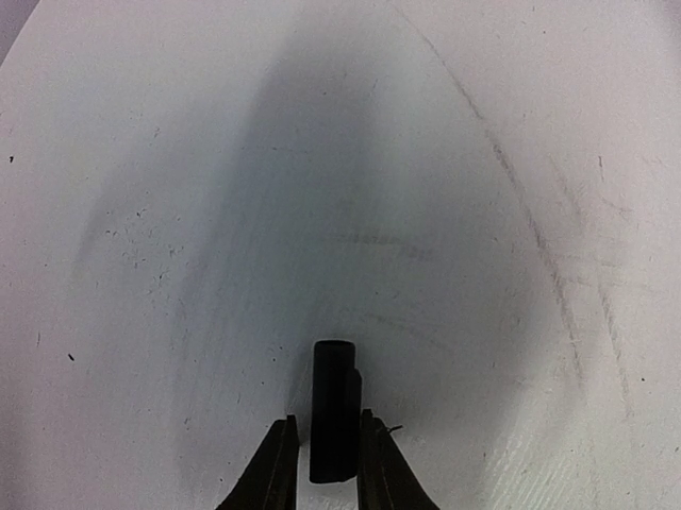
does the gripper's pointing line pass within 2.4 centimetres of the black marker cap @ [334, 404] yep
